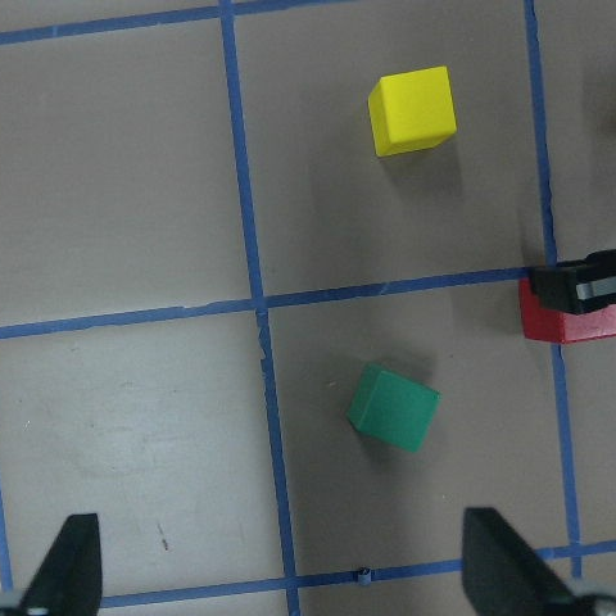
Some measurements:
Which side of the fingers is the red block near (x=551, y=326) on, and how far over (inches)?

right: 9 in

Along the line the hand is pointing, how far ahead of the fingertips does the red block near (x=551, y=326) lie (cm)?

29 cm

